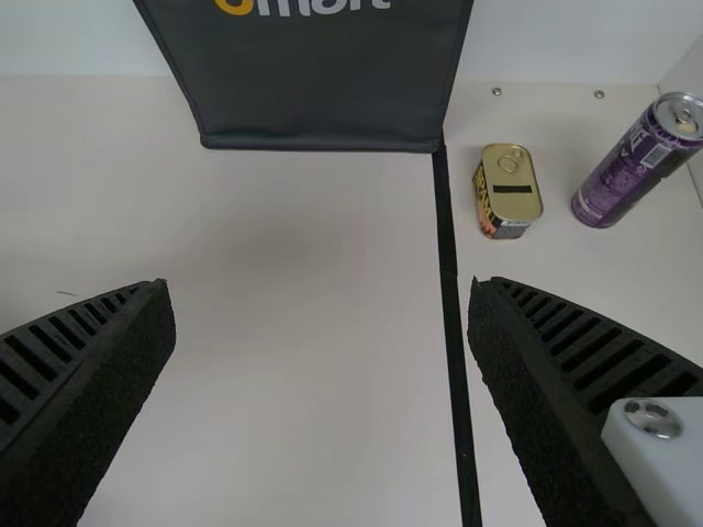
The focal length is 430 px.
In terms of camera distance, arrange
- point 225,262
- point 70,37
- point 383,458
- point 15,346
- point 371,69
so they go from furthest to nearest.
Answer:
point 70,37
point 225,262
point 371,69
point 383,458
point 15,346

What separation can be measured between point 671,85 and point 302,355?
1.948 feet

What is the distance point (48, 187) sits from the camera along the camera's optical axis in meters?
0.513

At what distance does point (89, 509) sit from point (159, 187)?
1.109ft

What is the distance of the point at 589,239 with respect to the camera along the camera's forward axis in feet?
1.616

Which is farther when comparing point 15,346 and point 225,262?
point 225,262

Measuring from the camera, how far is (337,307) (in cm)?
45.4

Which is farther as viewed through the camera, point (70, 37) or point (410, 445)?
point (70, 37)

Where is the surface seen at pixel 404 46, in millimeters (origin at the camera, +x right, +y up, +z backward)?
(50, 206, -408)

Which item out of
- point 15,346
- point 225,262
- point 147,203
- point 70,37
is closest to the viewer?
point 15,346

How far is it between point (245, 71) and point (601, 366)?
44.2cm

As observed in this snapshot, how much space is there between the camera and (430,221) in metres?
0.498

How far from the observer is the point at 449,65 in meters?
0.429

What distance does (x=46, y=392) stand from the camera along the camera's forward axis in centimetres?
7.1

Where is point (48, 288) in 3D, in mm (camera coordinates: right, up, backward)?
(-327, -27, -460)

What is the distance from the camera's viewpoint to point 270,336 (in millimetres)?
440

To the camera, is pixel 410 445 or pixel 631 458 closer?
pixel 631 458

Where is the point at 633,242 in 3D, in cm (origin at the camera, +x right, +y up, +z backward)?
(32.3, 2.4, -49.2)

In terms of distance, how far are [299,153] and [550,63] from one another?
0.355m

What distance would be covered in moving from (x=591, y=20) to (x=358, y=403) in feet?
1.703

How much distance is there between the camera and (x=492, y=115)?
567 mm

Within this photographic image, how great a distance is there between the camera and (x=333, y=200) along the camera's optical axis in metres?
0.508

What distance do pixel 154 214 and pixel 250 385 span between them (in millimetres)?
233
